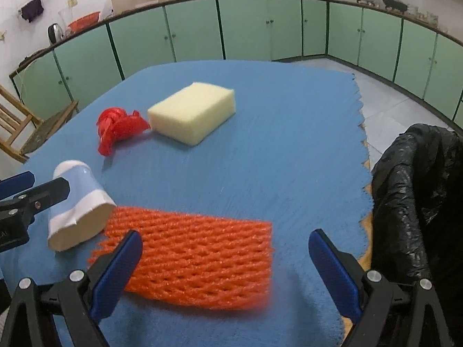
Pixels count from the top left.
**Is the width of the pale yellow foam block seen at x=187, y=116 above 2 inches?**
yes

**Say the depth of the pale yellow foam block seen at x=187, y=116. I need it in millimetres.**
218 millimetres

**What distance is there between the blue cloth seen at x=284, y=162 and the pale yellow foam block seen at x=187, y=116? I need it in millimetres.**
111 millimetres

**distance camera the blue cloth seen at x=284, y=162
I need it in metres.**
0.200 metres

